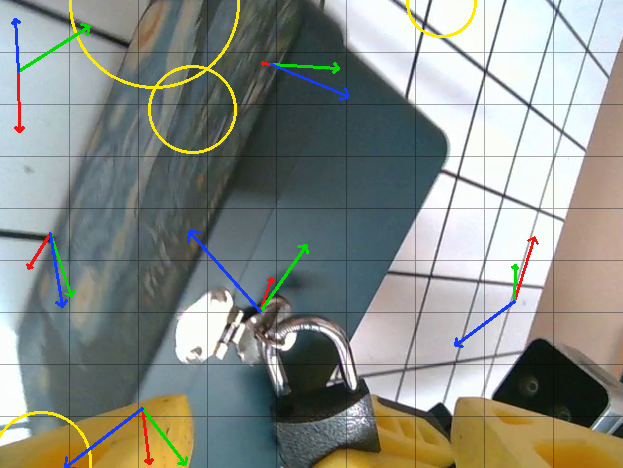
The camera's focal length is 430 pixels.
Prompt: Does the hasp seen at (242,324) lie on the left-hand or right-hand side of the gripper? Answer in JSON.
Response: {"answer": "left"}

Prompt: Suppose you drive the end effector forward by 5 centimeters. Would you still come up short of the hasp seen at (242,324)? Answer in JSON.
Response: {"answer": false}

